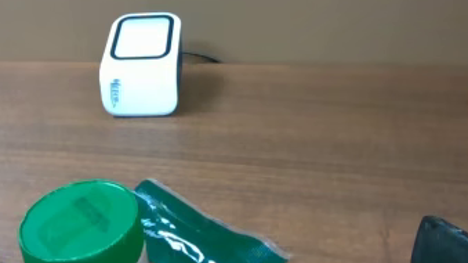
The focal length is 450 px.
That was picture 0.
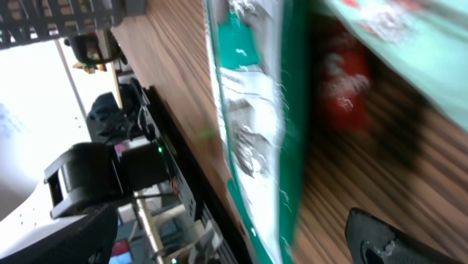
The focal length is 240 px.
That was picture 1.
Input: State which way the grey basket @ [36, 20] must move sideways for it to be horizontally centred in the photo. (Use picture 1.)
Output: Right.
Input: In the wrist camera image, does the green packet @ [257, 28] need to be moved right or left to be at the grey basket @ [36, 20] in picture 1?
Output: Left.
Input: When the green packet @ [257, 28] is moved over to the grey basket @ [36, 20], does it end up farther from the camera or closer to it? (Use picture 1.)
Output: Farther.
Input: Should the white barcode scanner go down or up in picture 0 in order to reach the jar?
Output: Down.
